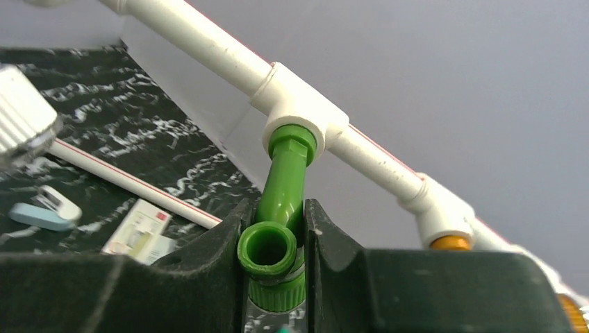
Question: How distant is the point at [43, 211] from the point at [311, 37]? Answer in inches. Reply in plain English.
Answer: The distance from the point at [311, 37] to the point at [43, 211] is 20.7in.

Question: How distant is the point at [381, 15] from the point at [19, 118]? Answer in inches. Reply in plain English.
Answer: The distance from the point at [19, 118] to the point at [381, 15] is 22.2in.

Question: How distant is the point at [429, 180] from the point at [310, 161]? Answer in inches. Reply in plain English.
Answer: The distance from the point at [310, 161] to the point at [429, 180] is 4.7in.

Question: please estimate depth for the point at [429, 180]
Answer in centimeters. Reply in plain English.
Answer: In this image, the depth of the point at [429, 180] is roughly 24.1cm.

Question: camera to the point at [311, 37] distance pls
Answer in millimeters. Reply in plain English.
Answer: From where the picture was taken, the point at [311, 37] is about 596mm away.

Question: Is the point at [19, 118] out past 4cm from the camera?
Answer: Yes.

